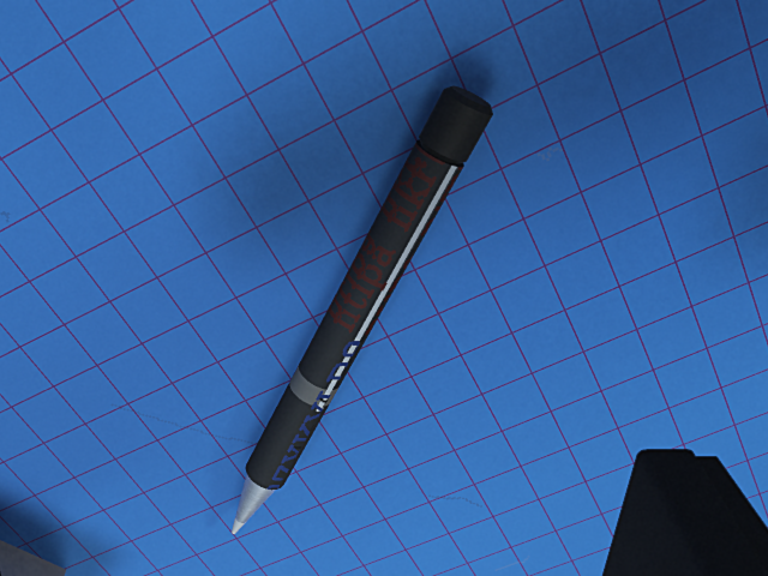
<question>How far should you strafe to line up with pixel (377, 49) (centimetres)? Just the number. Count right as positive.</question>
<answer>1.3</answer>
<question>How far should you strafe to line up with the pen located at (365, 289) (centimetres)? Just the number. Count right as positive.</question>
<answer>1.1</answer>
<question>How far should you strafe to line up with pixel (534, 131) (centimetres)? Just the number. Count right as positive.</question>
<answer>4.1</answer>
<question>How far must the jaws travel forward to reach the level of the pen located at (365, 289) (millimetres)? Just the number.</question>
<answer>53</answer>
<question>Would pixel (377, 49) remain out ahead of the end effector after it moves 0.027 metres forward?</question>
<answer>yep</answer>
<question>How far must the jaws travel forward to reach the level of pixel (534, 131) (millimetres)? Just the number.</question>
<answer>63</answer>
